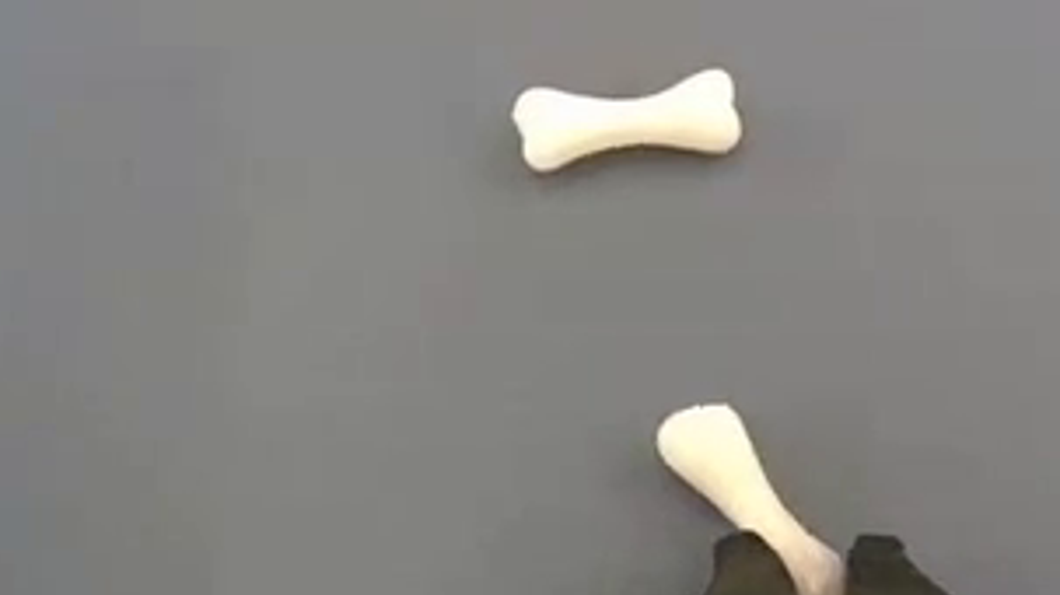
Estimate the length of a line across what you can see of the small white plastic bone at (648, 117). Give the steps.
True size: about 2.2 cm
Endpoints: (521, 131), (736, 109)
Apparent size = sqrt((736 - 521)^2 + (131 - 109)^2) = 216 px
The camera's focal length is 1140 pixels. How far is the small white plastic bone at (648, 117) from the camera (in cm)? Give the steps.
Depth = focal length * true size / apparent size = 1140 * 2.2 / 216 = 11.6 cm
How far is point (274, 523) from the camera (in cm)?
10.4
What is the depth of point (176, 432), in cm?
10.6
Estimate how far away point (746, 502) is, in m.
0.105
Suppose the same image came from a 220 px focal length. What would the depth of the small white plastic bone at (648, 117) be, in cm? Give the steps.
Depth = focal length * true size / apparent size = 220 * 2.2 / 216 = 2.2 cm
